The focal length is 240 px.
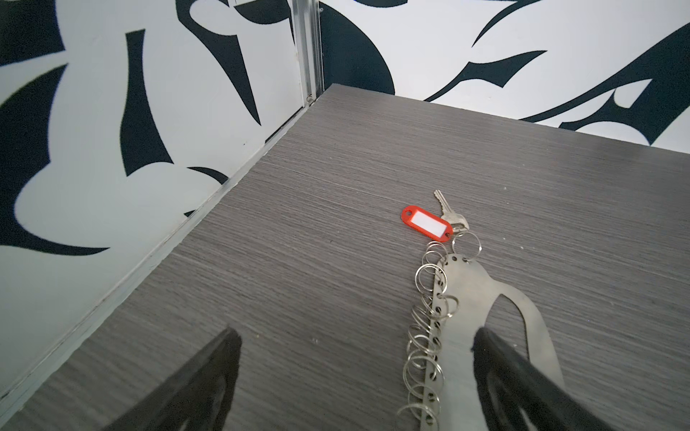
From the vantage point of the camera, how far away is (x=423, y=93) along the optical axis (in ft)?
1.377

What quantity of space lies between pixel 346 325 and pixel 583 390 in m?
0.151

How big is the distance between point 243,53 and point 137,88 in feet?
0.465

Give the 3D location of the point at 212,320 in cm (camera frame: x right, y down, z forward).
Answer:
(-10.1, 7.6, 17.1)

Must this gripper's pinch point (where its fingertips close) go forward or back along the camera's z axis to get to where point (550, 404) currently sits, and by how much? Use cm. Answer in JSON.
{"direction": "back", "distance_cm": 3.1}

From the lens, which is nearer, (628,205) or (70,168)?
(70,168)

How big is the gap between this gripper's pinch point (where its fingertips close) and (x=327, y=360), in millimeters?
78

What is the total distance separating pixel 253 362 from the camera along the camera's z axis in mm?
155

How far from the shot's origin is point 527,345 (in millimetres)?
165

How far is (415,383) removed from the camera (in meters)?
0.149

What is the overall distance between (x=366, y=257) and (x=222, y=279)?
0.117 meters

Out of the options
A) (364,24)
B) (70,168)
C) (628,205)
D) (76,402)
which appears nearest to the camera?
(76,402)

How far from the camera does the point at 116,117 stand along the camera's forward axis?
20.7 centimetres

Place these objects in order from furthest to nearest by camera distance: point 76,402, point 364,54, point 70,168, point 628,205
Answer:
point 364,54, point 628,205, point 70,168, point 76,402

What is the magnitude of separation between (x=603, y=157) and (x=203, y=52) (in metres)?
0.502

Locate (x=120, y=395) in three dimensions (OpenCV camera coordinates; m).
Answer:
(-0.138, 0.105, 0.143)

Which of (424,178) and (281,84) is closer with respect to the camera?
(424,178)

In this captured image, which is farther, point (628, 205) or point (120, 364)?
point (628, 205)

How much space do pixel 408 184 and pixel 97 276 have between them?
31.4 cm

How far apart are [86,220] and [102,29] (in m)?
0.144

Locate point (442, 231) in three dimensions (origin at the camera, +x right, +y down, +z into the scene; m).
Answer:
(0.082, 0.022, 0.221)

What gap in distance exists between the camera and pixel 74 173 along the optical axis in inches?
7.54

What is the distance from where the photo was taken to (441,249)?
0.215 m

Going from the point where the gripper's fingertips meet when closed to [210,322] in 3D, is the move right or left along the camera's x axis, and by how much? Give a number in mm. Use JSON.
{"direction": "left", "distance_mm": 101}

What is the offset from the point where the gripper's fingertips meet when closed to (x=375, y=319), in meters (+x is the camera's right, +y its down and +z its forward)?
(0.016, 0.026, 0.080)

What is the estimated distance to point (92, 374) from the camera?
14.9 cm

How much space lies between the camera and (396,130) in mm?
347
